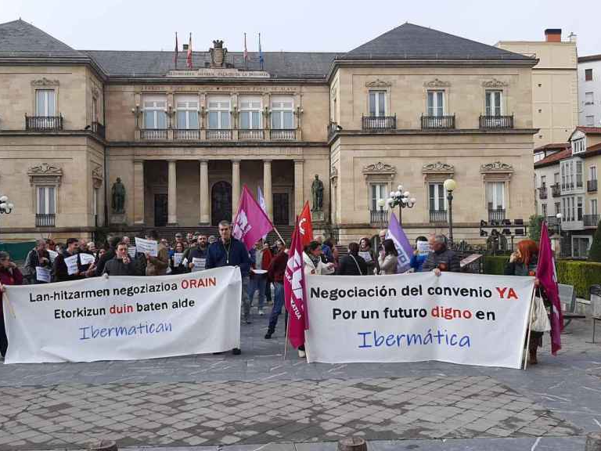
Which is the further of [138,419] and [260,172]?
[260,172]

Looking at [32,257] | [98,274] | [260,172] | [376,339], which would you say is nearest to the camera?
[376,339]

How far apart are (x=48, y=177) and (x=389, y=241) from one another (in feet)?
91.6

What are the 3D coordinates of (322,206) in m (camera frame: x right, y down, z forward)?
(1.48, -1.28, 39.46)

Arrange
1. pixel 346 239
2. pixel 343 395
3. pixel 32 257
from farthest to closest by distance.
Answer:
pixel 346 239, pixel 32 257, pixel 343 395

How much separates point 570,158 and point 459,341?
49.5m

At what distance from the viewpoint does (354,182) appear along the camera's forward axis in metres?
36.0

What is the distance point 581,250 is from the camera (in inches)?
2084

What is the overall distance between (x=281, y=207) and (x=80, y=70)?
53.4ft

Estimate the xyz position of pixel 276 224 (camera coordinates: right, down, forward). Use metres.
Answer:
(-1.70, -0.08, 41.97)

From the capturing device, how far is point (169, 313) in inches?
376

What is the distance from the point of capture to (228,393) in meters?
7.36

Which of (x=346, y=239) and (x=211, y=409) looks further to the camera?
(x=346, y=239)

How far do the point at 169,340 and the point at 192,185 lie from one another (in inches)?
1326

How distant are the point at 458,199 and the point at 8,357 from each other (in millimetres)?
31117

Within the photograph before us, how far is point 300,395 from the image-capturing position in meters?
7.27

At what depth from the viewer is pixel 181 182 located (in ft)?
138

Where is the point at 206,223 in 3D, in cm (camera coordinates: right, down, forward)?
(-633, -13, 3963)

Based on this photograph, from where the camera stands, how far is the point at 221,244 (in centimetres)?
1149

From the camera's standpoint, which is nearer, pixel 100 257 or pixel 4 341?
pixel 4 341

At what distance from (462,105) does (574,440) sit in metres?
33.2

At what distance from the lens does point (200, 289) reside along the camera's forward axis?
9.63 meters

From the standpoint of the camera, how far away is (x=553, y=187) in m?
56.4
